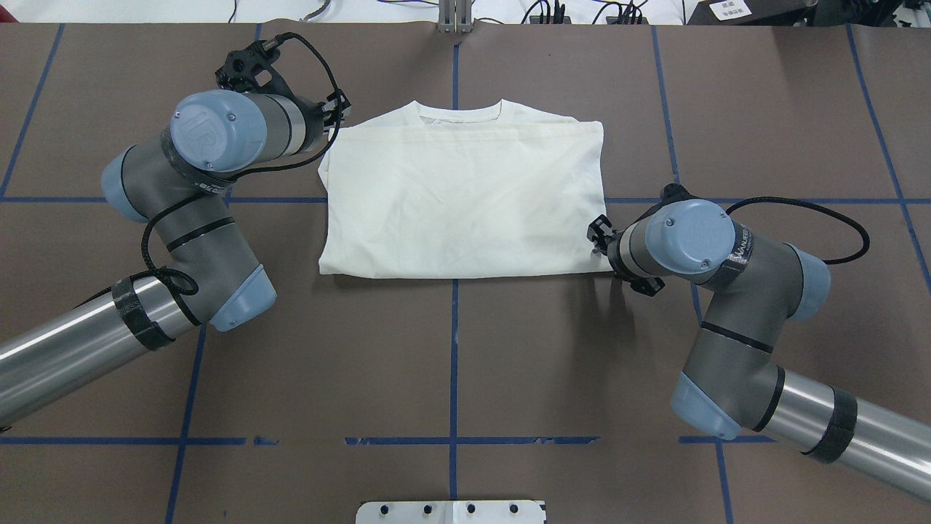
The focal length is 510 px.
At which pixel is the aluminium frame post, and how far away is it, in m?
(454, 16), 0.993 m
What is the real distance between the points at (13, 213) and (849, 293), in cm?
142.7
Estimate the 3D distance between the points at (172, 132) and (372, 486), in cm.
53.2
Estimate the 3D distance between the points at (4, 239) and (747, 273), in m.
1.124
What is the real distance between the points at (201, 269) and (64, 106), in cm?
70.3
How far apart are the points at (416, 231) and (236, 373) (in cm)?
36.0
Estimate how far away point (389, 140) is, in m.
0.937
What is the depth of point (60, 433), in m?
0.756
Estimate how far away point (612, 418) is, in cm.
77.2
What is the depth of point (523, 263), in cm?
83.9
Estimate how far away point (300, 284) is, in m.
0.847
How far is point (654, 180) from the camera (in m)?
0.923
